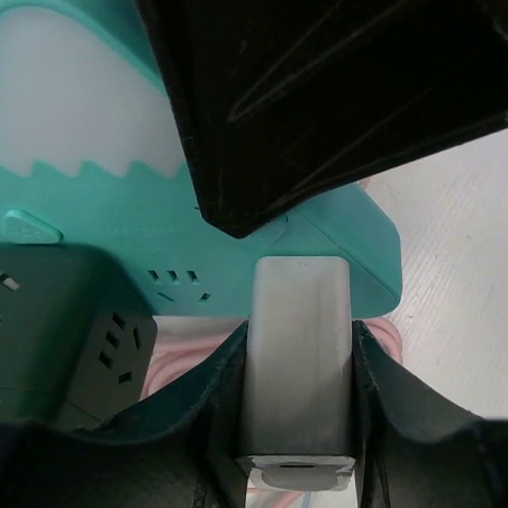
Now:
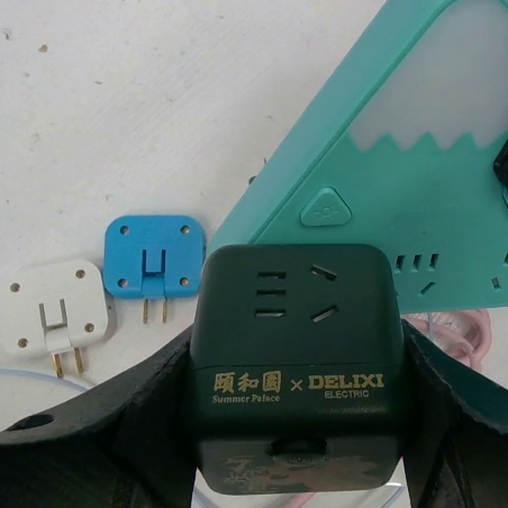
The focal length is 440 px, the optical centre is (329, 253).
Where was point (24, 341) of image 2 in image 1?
out of view
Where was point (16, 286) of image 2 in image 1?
out of view
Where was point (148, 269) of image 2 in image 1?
hidden
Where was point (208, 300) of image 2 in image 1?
moved
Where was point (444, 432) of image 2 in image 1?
on the gripper
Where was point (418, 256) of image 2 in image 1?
moved
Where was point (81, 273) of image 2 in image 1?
out of view
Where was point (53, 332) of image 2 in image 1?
out of view
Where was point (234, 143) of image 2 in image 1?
hidden
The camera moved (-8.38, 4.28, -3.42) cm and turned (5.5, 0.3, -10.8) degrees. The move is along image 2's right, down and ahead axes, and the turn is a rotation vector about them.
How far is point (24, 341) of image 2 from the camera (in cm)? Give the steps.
Same point in image 1: out of view, so can't triangulate
Estimated depth ≈ 27.7 cm
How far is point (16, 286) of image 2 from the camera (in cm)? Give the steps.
Same point in image 1: out of view, so can't triangulate
Estimated depth ≈ 28.2 cm
